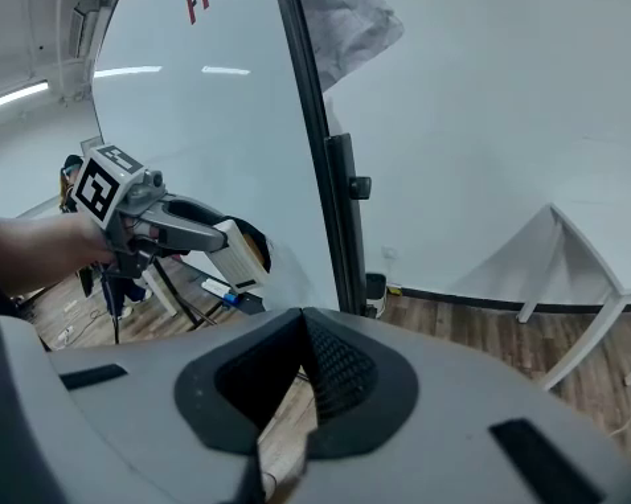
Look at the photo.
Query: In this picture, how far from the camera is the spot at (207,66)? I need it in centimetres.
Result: 17.8
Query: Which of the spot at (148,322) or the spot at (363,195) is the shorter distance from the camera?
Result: spot at (363,195)
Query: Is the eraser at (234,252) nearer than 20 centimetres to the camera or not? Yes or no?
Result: No.
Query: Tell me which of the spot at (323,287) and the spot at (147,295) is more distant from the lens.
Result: spot at (147,295)
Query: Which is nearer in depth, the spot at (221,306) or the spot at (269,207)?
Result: spot at (269,207)
